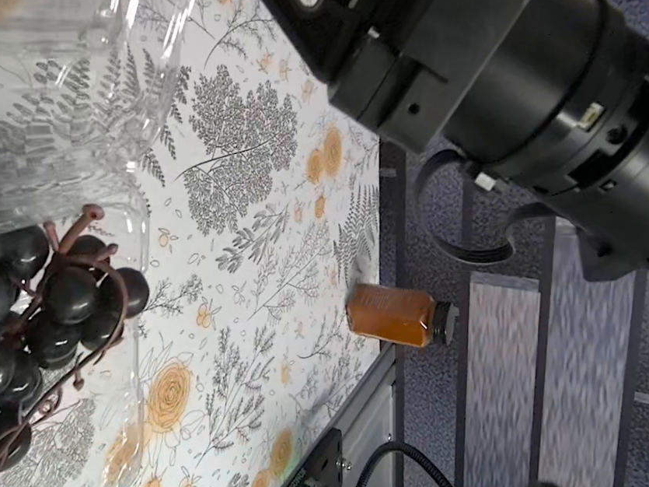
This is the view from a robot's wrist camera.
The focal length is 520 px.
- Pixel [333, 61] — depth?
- The depth is 0.154 m.
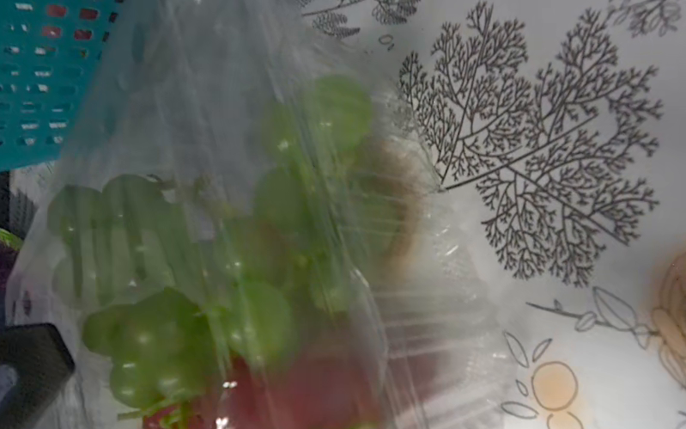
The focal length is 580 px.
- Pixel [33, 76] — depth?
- The depth is 0.294 m.
